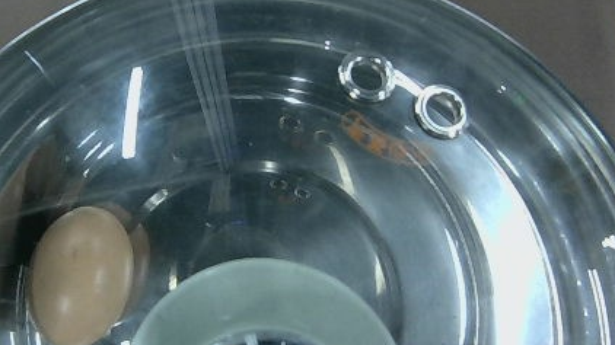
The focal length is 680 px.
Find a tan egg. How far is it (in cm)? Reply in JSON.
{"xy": [83, 256], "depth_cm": 26.1}
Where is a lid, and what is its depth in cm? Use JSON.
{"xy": [330, 121], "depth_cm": 23.4}
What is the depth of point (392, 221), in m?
0.252
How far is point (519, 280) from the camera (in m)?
0.223
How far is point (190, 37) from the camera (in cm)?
21.5
